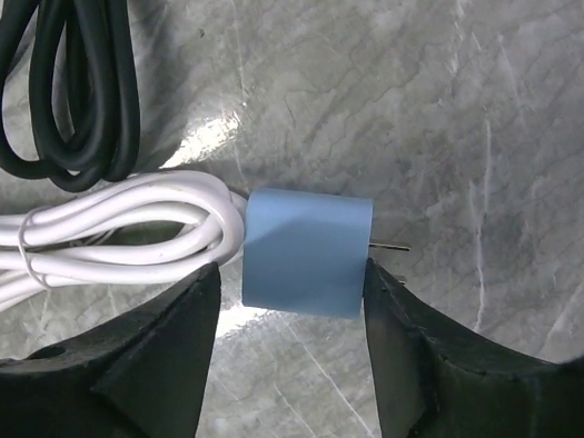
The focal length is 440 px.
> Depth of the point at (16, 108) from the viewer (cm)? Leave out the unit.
17.9
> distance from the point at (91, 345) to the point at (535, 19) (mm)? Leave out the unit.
161
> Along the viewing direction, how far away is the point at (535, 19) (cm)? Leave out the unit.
14.2
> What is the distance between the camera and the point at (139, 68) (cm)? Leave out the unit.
16.7
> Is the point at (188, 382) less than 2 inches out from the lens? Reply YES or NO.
NO
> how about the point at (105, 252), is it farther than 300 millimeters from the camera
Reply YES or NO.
NO
